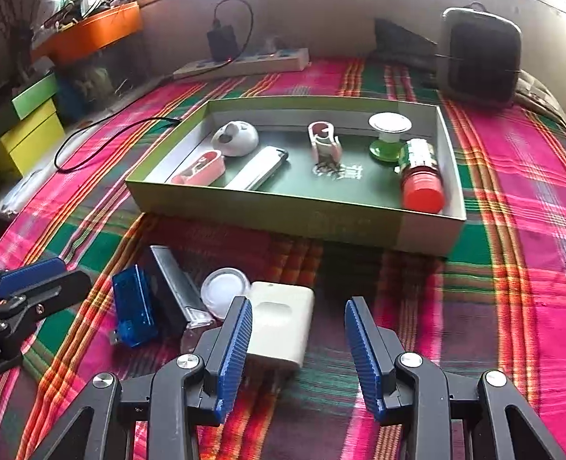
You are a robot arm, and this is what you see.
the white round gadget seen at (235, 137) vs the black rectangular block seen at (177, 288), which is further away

the white round gadget

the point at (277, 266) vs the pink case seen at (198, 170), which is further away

the pink case seen at (198, 170)

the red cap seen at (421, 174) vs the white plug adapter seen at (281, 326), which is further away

the red cap

